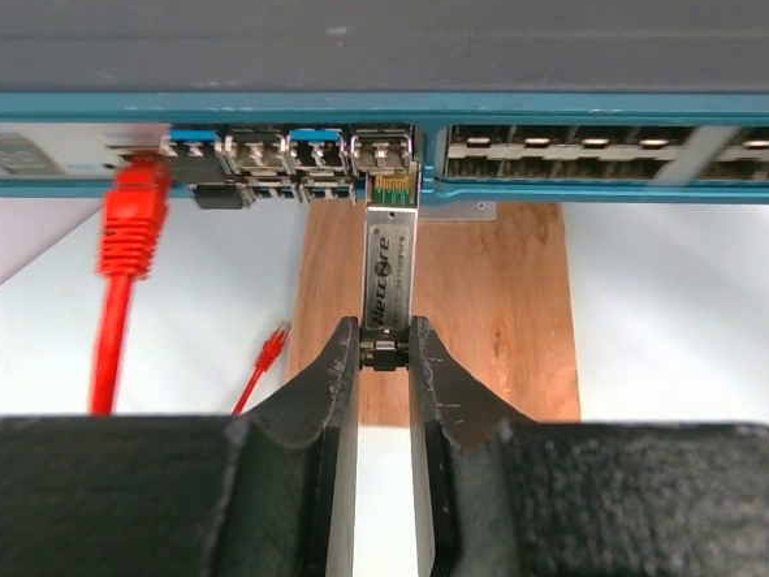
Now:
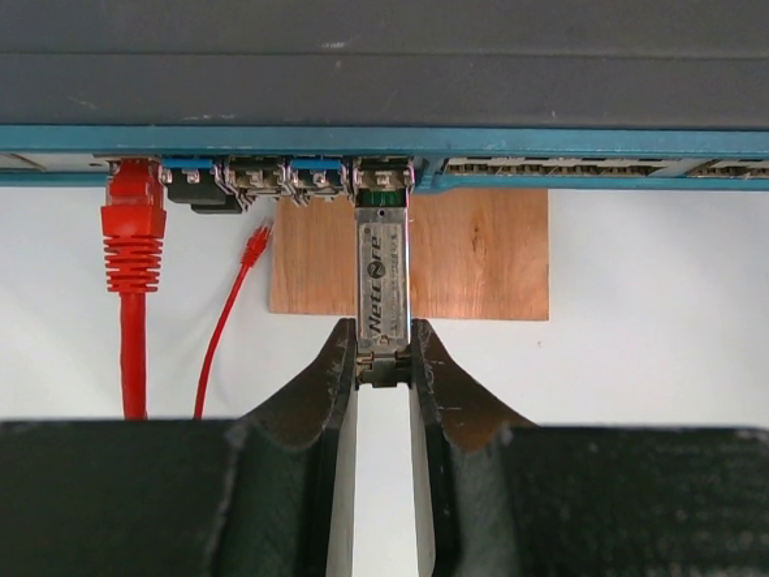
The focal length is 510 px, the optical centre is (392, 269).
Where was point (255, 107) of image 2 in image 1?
[259, 76]
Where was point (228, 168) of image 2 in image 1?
[230, 141]
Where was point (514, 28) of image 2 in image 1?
[504, 14]
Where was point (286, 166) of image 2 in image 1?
[285, 135]
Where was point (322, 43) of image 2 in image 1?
[326, 28]
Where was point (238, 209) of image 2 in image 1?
[239, 201]
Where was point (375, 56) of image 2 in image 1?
[374, 37]
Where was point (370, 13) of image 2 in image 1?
[371, 6]
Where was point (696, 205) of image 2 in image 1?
[730, 313]
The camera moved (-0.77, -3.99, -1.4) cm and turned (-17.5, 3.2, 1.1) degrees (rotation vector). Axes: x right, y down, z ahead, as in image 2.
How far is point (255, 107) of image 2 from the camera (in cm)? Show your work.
In image 1: (259, 76)
Lens distortion: small
With the camera's turn undone = (259, 76) rotated by (17.5, -3.2, -1.1) degrees = (193, -135)
Parallax in y = -135 - 107 = -242 px
Pixels from centre = -135 - 269 = -404 px
Depth = (focal length × move down - pixels from centre × move ahead) / parallax = (510 × (-3.99) - (-404) × (-1.4)) / (-242) = (-2034.9 - 565.6) / (-242) = -2600.5 / (-242) = 10.7 cm
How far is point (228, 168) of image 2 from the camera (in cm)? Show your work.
In image 1: (230, 141)
Lens distortion: small
With the camera's turn undone = (230, 141) rotated by (17.5, -3.2, -1.1) degrees = (168, -46)
Parallax in y = -46 - 168 = -214 px
Pixels from centre = -46 - 269 = -315 px
Depth = (focal length × move down - pixels from centre × move ahead) / parallax = (510 × (-3.99) - (-315) × (-1.4)) / (-214) = (-2034.9 - 441) / (-214) = -2475.9 / (-214) = 11.6 cm
